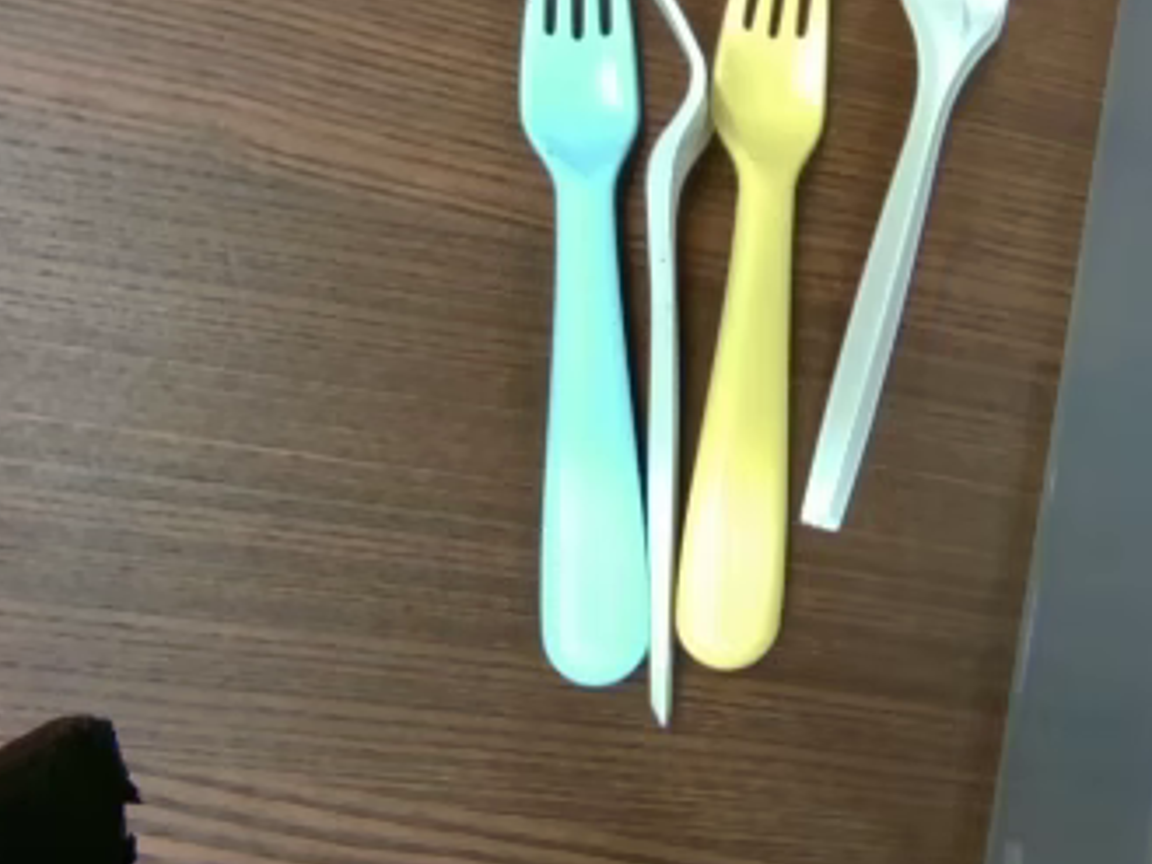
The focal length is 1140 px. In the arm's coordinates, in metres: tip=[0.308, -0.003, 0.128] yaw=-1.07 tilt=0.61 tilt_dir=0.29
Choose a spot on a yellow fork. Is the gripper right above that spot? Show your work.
Yellow fork: at (768, 71)
Spot straight below the gripper: (567, 632)
Offset right in the picture ≈ 0.041 m
Offset up in the picture ≈ 0.120 m
Picture right, in the arm's axes = (cos(yaw), sin(yaw)) = (cos(-1.07), sin(-1.07)) = (0.480, -0.877)
Picture up, in the arm's axes = (-sin(yaw), cos(yaw)) = (0.877, 0.480)
Move = offset right × picture right + offset up × picture up = 0.041 × (0.480, -0.877) + 0.120 × (0.877, 0.480) = (0.125, 0.022) m
New position = tip + move = (0.308, -0.003) + (0.125, 0.022) = (0.433, 0.019) m
Length of the move = √(0.125² + 0.022²) = 0.127 m
Lined up (within 0.02 m)? 0.127 ≥ 0.02, so no
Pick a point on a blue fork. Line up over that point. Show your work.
Blue fork: at (583, 68)
Spot straight below the gripper: (567, 632)
Offset right in the picture ≈ 0.000 m
Offset up in the picture ≈ 0.117 m
Picture right, in the arm's axes = (cos(yaw), sin(yaw)) = (cos(-1.07), sin(-1.07)) = (0.480, -0.877)
Picture up, in the arm's axes = (-sin(yaw), cos(yaw)) = (0.877, 0.480)
Move = offset right × picture right + offset up × picture up = 0.000 × (0.480, -0.877) + 0.117 × (0.877, 0.480) = (0.103, 0.056) m
New position = tip + move = (0.308, -0.003) + (0.103, 0.056) = (0.411, 0.053) m
Length of the move = √(0.103² + 0.056²) = 0.117 m
Lined up to begin with (within 0.02 m)? 0.117 ≥ 0.02, so no
